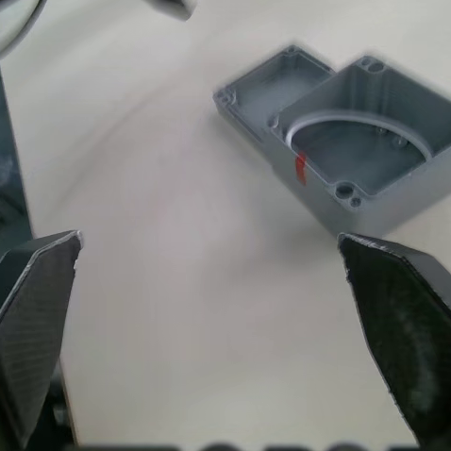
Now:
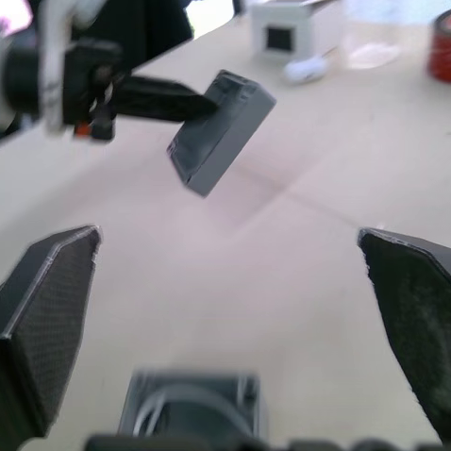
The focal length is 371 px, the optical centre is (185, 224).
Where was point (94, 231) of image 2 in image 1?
on the gripper
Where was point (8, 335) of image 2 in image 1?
on the gripper
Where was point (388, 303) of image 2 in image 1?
on the gripper
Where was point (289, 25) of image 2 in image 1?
out of view
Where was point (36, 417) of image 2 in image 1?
on the gripper
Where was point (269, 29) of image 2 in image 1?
out of view
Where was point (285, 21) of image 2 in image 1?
out of view
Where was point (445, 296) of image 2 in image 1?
on the gripper
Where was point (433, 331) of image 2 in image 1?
on the gripper
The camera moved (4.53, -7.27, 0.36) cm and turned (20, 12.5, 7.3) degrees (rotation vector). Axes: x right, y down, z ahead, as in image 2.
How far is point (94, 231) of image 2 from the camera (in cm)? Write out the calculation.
Same point in image 1: it moves with the camera, so can't triangulate
Depth by eye ≈ 9.9 cm
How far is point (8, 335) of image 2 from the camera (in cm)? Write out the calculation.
Same point in image 1: it moves with the camera, so can't triangulate
Depth by eye ≈ 5.8 cm
